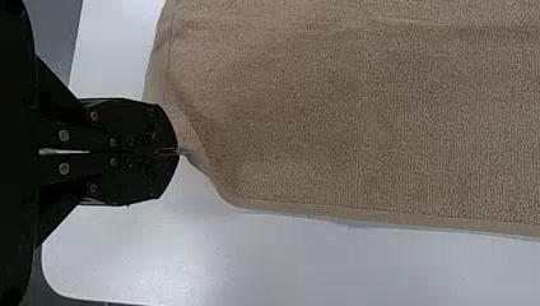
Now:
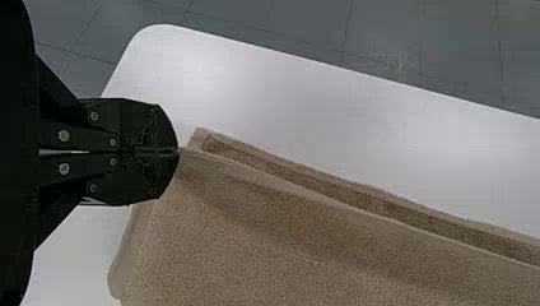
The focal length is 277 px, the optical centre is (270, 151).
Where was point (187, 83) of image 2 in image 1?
out of view
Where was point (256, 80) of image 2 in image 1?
out of view
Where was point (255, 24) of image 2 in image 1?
out of view
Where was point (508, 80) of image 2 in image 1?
out of view
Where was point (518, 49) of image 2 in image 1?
out of view
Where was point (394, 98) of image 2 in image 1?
out of view
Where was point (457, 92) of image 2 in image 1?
out of view
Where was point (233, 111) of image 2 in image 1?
out of view
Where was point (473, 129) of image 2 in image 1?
out of view
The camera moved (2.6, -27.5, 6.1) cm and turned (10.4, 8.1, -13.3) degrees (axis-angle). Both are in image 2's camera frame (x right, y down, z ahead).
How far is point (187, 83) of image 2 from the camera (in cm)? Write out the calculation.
In image 1: out of view, so can't triangulate
Depth by eye ≈ 30.8 cm
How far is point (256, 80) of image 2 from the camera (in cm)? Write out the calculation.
In image 1: out of view, so can't triangulate
Depth by eye ≈ 31.6 cm
